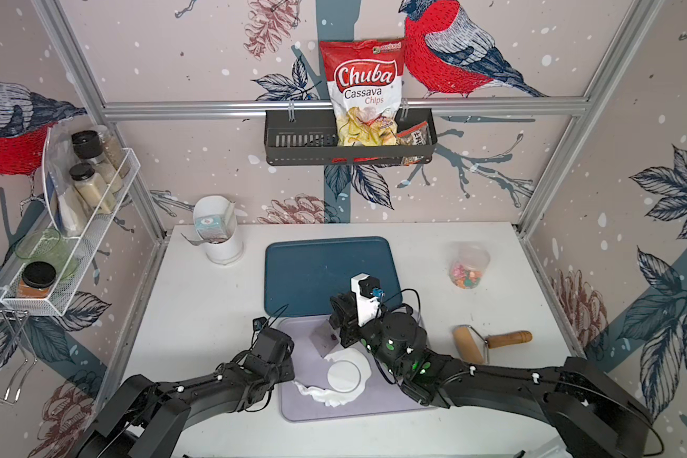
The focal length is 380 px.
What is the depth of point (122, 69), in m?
0.90
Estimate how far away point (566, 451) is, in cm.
47.0
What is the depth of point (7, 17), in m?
0.73
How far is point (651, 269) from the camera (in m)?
0.79
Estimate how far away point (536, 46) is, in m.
0.86
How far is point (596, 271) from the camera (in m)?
0.95
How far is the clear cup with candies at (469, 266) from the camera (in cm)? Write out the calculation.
True size ≈ 12.9 cm
Opposite edges: (469, 244), (469, 289)
Size in pixels = 289 - 244 = 45 px
Depth = focal length * true size / size in pixels = 380 * 12.9 / 45 = 108.9 cm
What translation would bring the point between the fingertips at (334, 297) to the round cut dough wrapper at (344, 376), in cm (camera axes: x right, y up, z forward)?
2.7, -19.9, 11.2
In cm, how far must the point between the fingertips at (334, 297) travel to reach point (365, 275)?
12.4
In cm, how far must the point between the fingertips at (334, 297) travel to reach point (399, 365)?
20.9
